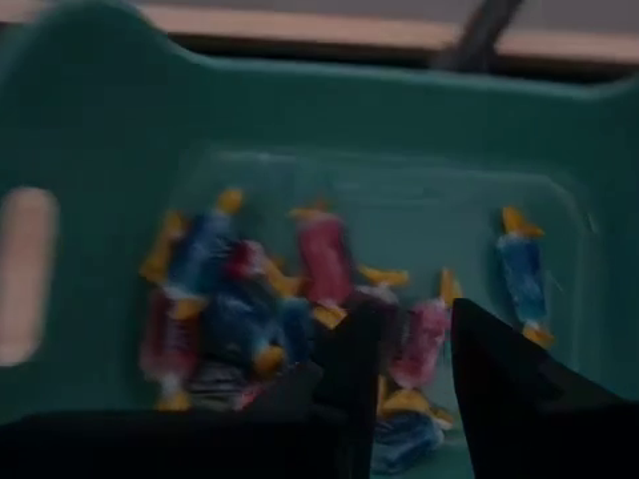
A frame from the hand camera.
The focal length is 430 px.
The left/right displacement of the teal bin @ [127, 124] relative to the tool tip is 8.7 centimetres left.
The forward distance from the fingertips along the gripper's axis to the teal bin @ [127, 124] is 4.7 centimetres.
